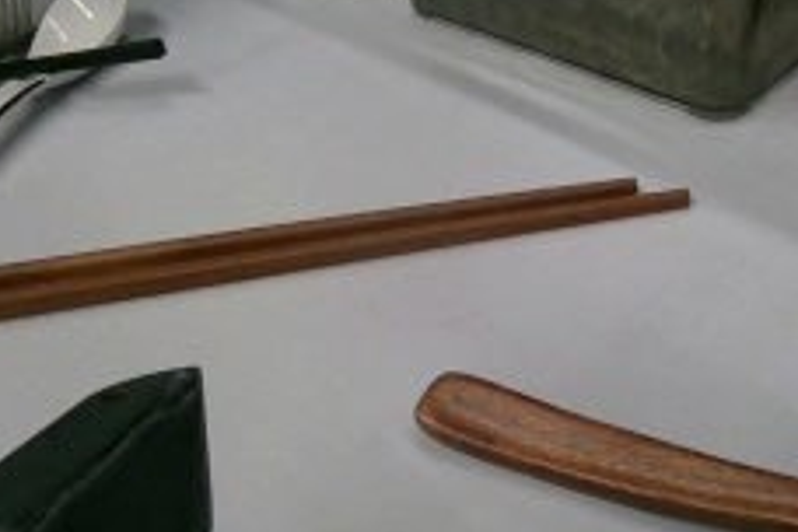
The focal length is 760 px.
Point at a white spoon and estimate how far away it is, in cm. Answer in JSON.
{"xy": [78, 26], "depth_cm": 31.6}
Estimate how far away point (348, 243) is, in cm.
20.7
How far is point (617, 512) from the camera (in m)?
0.15
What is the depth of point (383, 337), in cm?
18.6
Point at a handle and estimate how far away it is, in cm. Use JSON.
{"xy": [491, 421], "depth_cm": 15.8}
